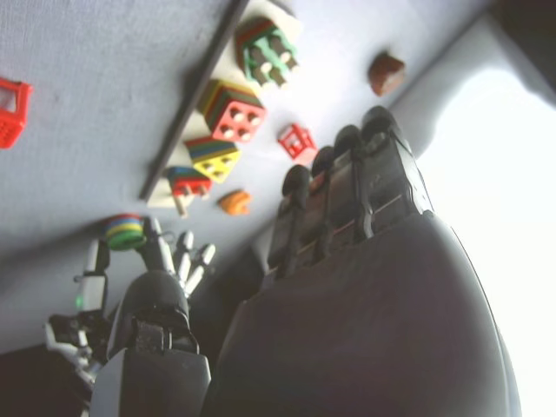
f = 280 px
Q: Find the distance between the spot at pixel [147, 230] and the camera.
A: around 35cm
Q: Give me the range from the camera to the spot at pixel [196, 262].
A: around 40cm
Q: How far into the scene is the spot at pixel [112, 214], counting from the camera?
A: around 34cm
Q: Estimate the camera's range to the spot at pixel [93, 241].
A: around 34cm
Q: please estimate depth for the spot at pixel [456, 219]
A: around 42cm
Q: Does the spot at pixel [127, 221] or the spot at pixel [199, 306] sit farther from the camera?
A: the spot at pixel [199, 306]
Q: Please estimate how far the spot at pixel [127, 221] lies from the spot at pixel [196, 262].
A: around 10cm
